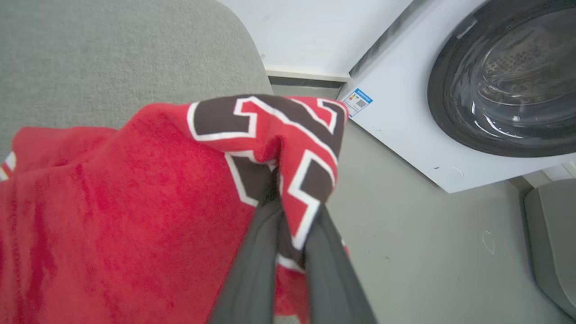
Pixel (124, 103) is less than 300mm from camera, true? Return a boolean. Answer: True
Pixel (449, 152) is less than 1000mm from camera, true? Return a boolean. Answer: True
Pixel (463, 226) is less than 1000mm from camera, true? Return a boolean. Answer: True
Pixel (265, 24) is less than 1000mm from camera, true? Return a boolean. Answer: True
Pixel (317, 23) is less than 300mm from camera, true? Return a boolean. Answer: False
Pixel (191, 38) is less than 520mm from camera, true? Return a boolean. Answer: True
